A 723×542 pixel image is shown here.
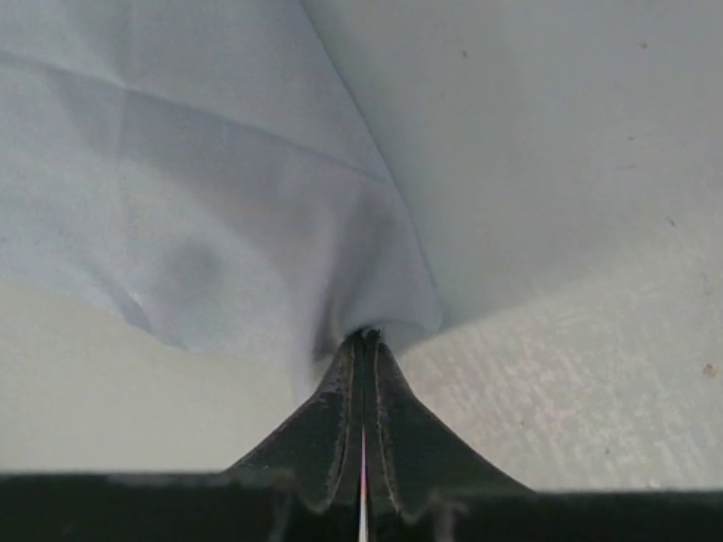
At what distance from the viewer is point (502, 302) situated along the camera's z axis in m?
0.138

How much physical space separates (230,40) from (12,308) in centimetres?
10.2

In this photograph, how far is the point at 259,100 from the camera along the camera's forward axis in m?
0.129

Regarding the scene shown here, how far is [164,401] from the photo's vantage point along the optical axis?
0.177m

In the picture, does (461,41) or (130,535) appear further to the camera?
(461,41)

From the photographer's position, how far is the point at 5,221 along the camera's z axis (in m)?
0.161

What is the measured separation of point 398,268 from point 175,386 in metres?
0.075

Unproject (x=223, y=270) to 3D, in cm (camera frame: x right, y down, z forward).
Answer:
(-3.2, 0.0, 15.0)

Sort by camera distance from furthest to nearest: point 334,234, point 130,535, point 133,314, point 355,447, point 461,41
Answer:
point 133,314
point 334,234
point 461,41
point 355,447
point 130,535

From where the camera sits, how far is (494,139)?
12.3 centimetres

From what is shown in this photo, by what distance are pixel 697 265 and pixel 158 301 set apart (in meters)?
0.123

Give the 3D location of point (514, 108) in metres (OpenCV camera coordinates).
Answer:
(0.029, -0.031, 0.119)

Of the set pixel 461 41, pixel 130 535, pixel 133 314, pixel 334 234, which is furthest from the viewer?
pixel 133 314

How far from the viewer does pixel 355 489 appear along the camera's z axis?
2.84 inches

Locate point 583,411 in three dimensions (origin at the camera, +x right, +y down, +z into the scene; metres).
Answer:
(0.052, 0.033, 0.146)

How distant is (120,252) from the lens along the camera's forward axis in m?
0.155

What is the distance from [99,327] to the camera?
17.0 cm

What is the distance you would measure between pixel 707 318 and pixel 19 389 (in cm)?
18.6

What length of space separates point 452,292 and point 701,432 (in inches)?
2.58

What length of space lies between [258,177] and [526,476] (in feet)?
0.325

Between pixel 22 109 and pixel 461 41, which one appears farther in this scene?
pixel 22 109

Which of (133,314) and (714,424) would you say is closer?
(714,424)

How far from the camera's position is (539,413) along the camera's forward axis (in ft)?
0.491
